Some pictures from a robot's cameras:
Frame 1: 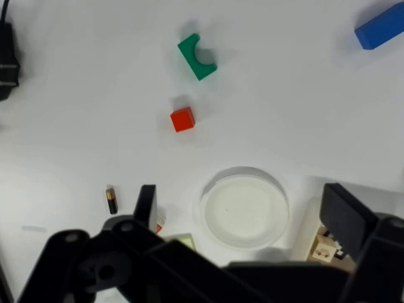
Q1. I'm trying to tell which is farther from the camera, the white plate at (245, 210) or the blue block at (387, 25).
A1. white plate

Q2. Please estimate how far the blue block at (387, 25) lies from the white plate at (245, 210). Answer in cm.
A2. 33.5

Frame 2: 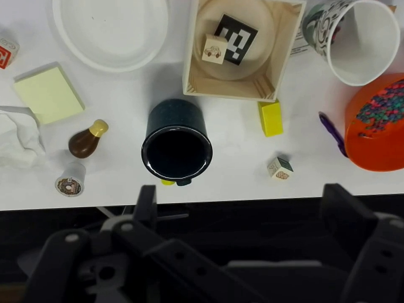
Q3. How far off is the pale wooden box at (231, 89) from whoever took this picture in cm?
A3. 45.2

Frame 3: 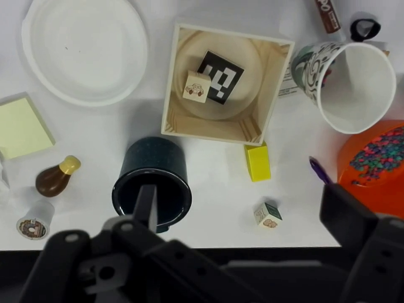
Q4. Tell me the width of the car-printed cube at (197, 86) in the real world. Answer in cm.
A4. 2.9

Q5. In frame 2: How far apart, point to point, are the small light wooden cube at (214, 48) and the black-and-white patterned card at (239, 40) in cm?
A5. 4.6

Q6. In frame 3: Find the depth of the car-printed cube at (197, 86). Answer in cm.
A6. 38.2

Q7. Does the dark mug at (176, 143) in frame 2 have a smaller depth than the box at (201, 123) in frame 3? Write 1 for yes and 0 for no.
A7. 0

